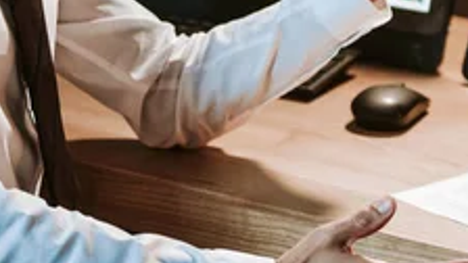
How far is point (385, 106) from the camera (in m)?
1.934
